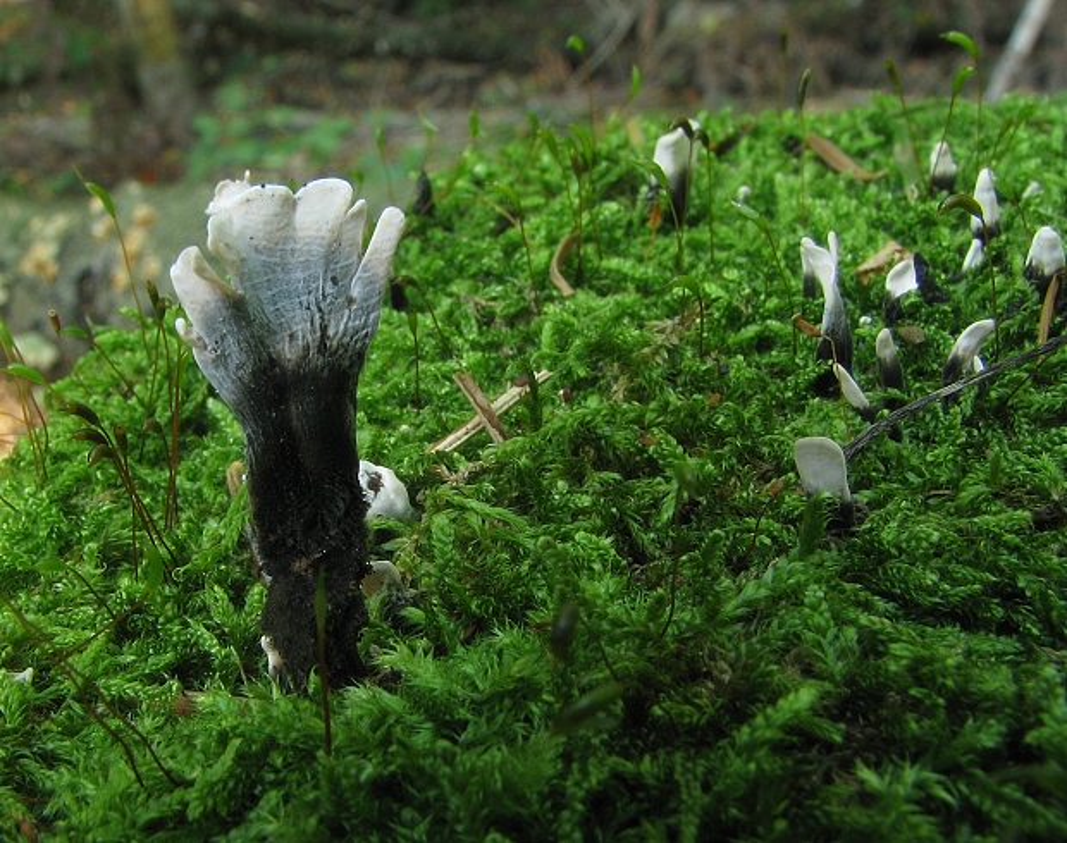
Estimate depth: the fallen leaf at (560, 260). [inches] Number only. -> 6.2
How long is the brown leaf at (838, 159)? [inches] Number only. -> 0.4
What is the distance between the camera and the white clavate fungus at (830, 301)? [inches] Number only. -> 5.1
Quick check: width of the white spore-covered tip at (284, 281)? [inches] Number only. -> 0.8
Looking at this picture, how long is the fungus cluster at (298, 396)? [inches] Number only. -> 1.7
